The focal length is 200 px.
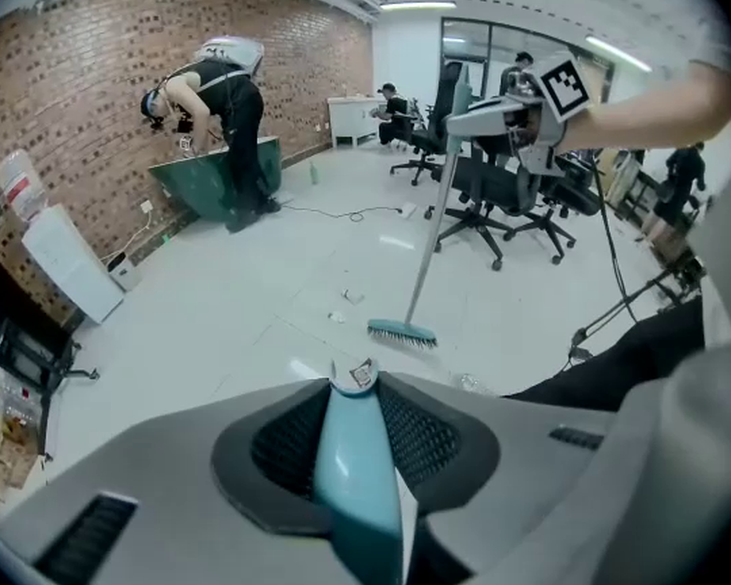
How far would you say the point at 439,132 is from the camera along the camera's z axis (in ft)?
4.724

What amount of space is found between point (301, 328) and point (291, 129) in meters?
2.690

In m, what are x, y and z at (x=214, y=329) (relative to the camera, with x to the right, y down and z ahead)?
(-0.741, 0.197, 0.858)

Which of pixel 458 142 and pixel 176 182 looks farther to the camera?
pixel 176 182

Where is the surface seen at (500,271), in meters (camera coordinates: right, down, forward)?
(0.818, -0.116, 1.121)

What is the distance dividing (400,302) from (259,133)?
2.416 m

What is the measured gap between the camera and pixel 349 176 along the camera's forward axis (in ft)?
6.618

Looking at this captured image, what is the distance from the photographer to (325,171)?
7.080ft

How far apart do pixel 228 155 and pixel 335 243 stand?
3.277ft

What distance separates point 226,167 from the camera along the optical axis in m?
1.144

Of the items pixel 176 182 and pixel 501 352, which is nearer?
pixel 501 352

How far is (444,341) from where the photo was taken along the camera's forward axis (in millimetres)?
853

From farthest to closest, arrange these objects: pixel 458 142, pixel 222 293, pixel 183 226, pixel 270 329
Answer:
pixel 183 226
pixel 222 293
pixel 270 329
pixel 458 142

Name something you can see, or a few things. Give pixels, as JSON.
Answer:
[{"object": "teal dustpan handle", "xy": [362, 477]}]

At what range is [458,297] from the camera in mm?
1003

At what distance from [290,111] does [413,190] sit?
6.403 feet

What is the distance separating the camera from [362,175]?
2039 millimetres

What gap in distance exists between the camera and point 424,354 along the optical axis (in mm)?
821
